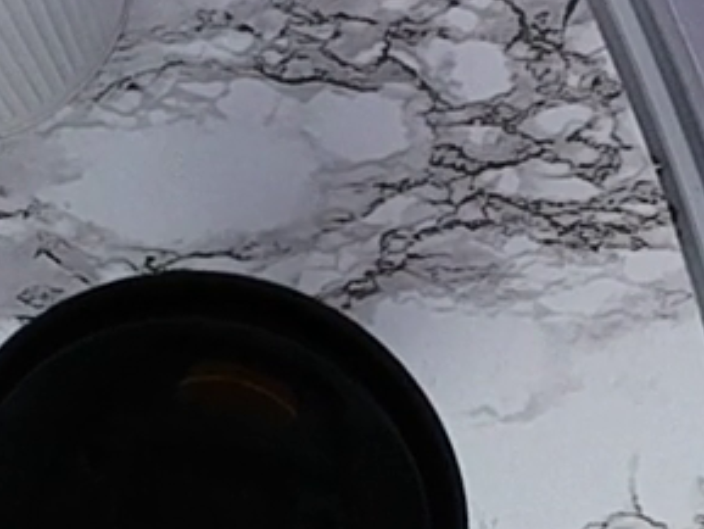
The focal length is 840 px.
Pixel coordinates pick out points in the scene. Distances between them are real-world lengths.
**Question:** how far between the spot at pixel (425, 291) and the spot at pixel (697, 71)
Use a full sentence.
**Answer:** The spot at pixel (425, 291) and the spot at pixel (697, 71) sit about 13.2 cm from each other.

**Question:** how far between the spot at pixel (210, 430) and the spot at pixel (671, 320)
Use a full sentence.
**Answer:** The spot at pixel (210, 430) and the spot at pixel (671, 320) sit about 18.7 cm from each other.

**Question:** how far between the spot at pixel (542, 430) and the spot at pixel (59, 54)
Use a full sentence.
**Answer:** The spot at pixel (542, 430) and the spot at pixel (59, 54) sit about 17.9 cm from each other.

